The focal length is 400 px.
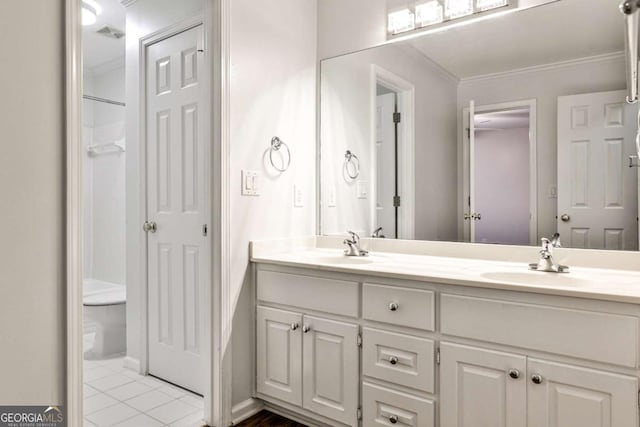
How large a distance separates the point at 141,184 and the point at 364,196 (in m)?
1.39

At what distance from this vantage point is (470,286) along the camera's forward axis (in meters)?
1.42

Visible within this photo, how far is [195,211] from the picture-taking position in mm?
2273

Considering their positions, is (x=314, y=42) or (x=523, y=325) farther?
(x=314, y=42)

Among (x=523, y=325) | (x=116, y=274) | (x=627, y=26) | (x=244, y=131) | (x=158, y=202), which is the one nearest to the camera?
(x=627, y=26)

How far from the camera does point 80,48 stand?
135cm

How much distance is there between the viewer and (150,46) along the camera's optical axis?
2523 mm

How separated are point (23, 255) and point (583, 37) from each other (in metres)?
2.29

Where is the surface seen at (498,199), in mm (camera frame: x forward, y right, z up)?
(1966, 867, 68)

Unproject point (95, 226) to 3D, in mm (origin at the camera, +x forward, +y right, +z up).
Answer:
(4059, -2252, -130)

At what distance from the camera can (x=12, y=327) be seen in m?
1.23

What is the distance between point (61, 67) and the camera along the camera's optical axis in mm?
1320

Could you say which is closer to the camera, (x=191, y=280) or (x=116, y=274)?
(x=191, y=280)

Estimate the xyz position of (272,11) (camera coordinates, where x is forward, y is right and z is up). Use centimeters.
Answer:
(218, -26, 109)

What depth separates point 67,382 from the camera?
1.34 meters

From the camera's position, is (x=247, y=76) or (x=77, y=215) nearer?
(x=77, y=215)

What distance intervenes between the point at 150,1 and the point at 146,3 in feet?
0.15

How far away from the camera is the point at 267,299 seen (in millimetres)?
2002

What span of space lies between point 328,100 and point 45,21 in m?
1.52

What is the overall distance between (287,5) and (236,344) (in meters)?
1.85

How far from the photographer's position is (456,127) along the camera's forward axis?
6.84ft

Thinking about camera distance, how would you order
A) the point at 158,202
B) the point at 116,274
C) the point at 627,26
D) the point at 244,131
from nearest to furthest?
the point at 627,26
the point at 244,131
the point at 158,202
the point at 116,274

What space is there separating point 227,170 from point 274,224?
423 millimetres
